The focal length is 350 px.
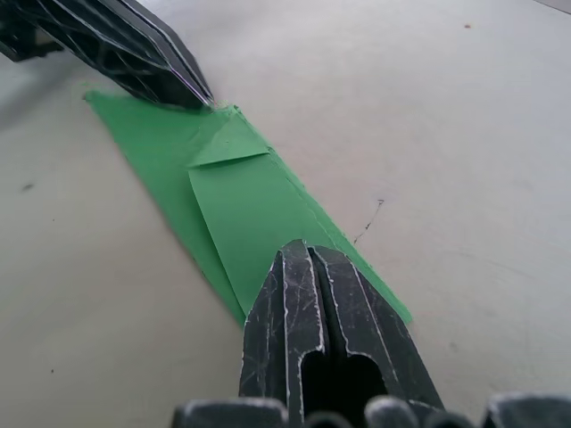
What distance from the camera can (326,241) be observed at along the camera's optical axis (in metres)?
0.115

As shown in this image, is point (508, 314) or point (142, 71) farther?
point (142, 71)

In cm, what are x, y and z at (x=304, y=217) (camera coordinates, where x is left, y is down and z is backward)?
(-0.6, 0.2, -12.2)

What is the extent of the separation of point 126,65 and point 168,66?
0.019 m

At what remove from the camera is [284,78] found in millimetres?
162

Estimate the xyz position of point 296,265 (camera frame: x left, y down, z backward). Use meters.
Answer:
(-0.002, 0.012, -0.076)

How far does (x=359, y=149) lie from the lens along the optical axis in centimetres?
13.8

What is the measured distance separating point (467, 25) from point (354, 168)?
125 millimetres

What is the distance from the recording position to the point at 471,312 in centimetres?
9.9

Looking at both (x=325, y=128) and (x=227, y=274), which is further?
(x=325, y=128)

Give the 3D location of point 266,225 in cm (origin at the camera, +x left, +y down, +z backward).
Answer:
(0.7, 0.5, -11.8)

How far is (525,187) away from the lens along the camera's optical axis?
0.125 meters

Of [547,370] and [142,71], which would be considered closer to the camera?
[547,370]

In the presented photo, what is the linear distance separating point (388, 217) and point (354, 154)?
3.0 cm

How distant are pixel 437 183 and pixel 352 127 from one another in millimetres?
41

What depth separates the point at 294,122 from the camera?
0.147 m

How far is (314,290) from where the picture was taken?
0.226 ft

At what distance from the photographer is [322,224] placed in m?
0.120

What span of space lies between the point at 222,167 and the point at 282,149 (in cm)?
2.5

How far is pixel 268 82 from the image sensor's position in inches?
6.34

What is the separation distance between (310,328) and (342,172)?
8.1cm
